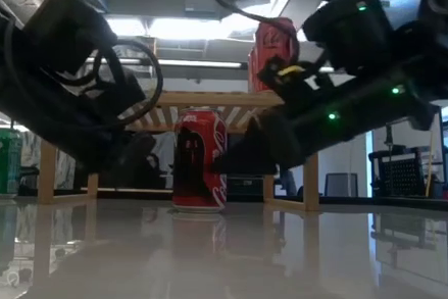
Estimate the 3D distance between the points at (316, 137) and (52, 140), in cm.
26.4
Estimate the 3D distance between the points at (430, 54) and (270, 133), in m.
0.170
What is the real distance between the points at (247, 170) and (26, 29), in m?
0.259
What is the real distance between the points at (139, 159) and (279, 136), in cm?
12.5
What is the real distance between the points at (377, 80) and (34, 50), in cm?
32.2
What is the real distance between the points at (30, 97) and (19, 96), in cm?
0.9
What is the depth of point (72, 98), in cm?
33.9
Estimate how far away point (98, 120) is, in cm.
35.2
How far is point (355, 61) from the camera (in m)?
0.326
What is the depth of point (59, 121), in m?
0.326
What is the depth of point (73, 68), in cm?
32.4
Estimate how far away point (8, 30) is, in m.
0.307
